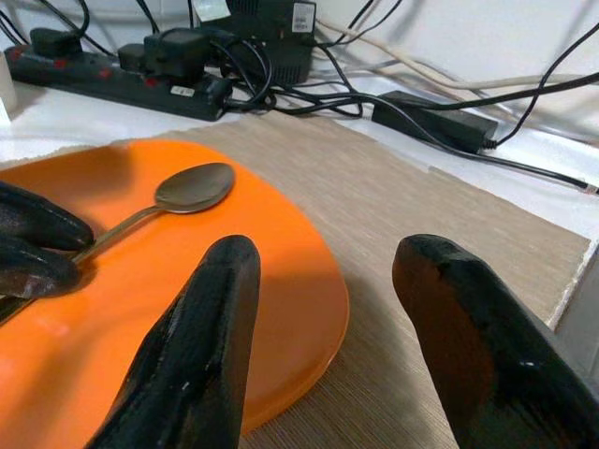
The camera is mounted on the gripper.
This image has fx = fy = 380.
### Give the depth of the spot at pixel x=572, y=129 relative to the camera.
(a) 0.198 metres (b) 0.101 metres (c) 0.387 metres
c

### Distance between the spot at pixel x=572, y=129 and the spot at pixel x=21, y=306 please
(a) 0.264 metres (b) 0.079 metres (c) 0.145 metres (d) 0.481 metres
d

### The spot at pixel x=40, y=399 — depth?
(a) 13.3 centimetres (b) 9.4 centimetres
a

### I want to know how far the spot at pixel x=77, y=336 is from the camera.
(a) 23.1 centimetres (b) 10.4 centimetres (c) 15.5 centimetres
c

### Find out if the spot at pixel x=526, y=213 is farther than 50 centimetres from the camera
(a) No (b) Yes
a

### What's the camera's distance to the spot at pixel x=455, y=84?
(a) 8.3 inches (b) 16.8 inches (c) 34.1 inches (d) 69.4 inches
b

